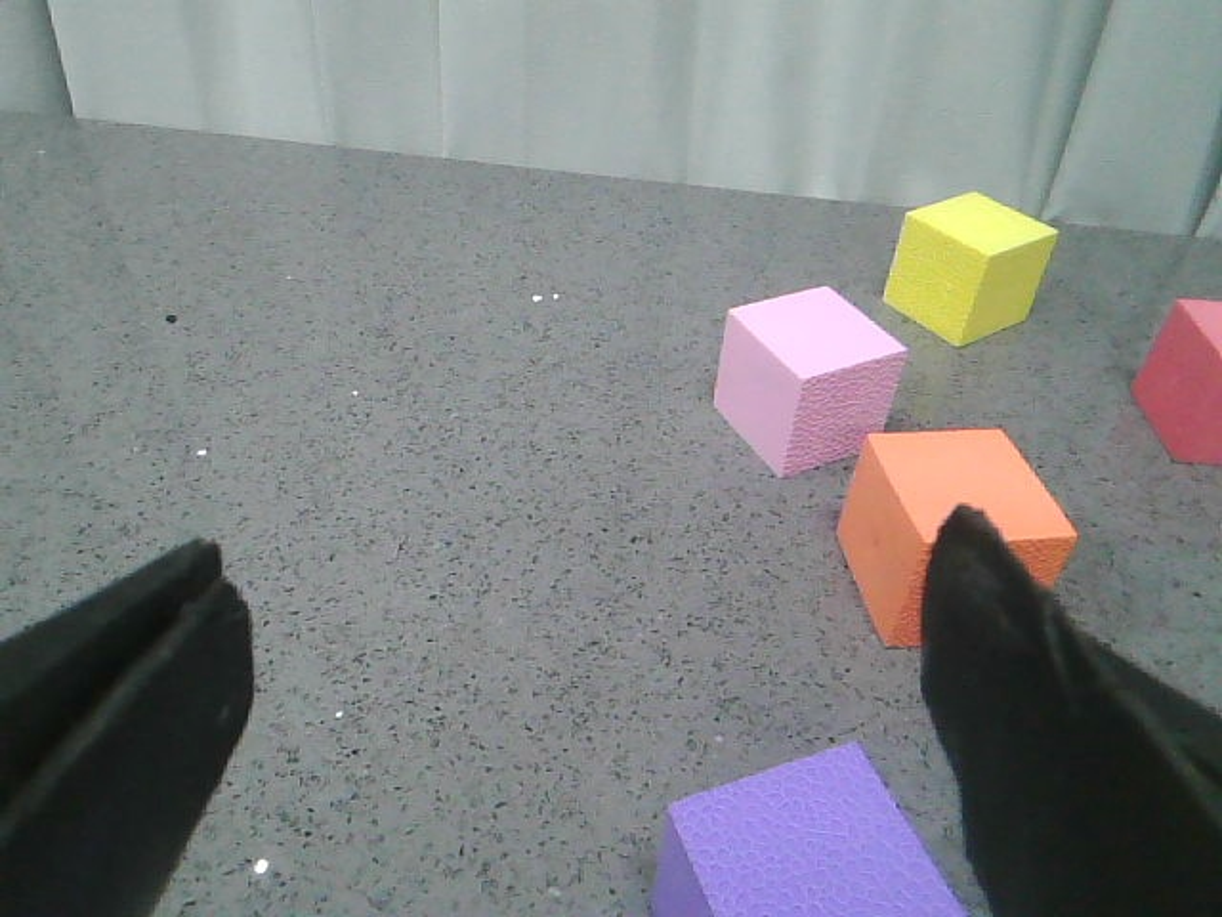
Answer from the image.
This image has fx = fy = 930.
### Could you tell me the width of the block at pixel (974, 256), in centimetres?
8.4 cm.

### Which one's nearer, the block at pixel (974, 256) or the purple cube at pixel (799, 839)?
The purple cube.

### What's the camera's distance to the pink cube at pixel (1177, 386), in centimetres?
47.6 cm.

